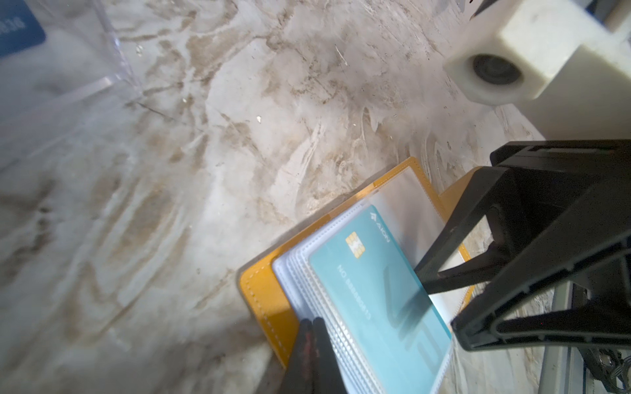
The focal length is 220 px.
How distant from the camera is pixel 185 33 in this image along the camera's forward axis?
118mm

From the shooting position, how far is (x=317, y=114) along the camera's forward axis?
15.0 cm

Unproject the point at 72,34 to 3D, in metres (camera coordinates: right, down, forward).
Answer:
(-0.096, -0.065, 0.090)

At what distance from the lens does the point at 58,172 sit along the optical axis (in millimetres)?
76

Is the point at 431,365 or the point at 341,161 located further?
the point at 341,161

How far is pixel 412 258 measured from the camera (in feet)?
0.463

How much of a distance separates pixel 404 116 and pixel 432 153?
44 millimetres

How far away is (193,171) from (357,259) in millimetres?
86

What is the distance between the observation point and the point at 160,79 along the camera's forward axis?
0.104m

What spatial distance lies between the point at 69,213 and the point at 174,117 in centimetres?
5.2

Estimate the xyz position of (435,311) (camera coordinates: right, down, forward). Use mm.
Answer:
(71, 56, 127)

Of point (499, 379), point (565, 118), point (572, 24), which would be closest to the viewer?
point (572, 24)

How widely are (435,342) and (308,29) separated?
218mm

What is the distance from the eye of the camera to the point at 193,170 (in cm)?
9.9

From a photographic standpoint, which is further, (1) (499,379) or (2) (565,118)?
(1) (499,379)

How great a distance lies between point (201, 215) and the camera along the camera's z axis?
0.312 feet

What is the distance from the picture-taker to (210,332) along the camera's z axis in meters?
0.084
